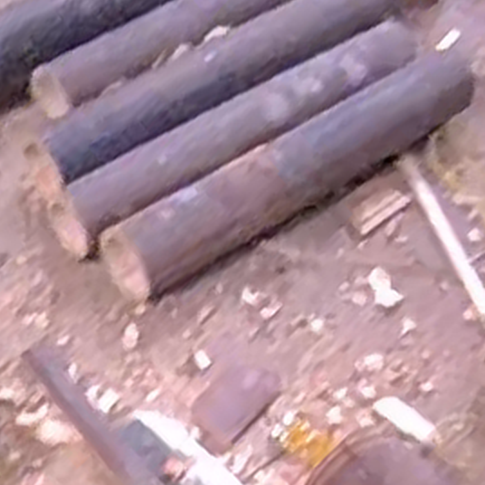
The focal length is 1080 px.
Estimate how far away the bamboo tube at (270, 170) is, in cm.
87.1
